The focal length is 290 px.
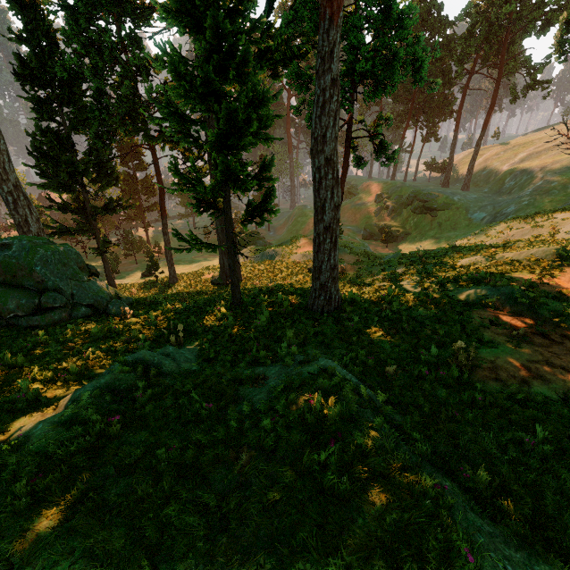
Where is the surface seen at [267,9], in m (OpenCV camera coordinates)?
(-1.02, -16.10, 16.71)

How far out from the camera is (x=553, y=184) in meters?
35.5

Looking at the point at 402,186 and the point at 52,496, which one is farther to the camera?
the point at 402,186

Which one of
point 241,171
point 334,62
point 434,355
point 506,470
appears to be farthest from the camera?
point 241,171

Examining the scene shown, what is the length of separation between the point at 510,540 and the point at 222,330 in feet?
28.5

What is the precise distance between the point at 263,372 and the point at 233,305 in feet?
23.4

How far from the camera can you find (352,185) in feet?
208

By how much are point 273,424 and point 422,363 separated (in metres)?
4.28

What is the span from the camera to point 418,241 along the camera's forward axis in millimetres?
42342

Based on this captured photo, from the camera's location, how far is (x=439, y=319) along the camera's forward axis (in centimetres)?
942

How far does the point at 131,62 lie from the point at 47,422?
26.0 m

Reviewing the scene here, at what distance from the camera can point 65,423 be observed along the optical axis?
4672 millimetres

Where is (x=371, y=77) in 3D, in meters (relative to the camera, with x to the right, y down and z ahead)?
(4.97, -11.96, 16.47)

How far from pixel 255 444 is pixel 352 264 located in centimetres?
2526

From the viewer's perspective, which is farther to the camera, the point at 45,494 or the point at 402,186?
the point at 402,186

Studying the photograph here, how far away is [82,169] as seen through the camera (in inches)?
980

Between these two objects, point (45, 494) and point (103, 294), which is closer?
point (45, 494)

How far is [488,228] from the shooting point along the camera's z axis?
99.4 feet

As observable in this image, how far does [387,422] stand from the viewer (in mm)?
4519

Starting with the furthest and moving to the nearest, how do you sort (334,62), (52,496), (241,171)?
(241,171)
(334,62)
(52,496)

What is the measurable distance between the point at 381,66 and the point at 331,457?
1885 cm

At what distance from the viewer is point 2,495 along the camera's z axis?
3408mm

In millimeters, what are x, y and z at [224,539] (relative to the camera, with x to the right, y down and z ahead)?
(-588, 2480, 2789)
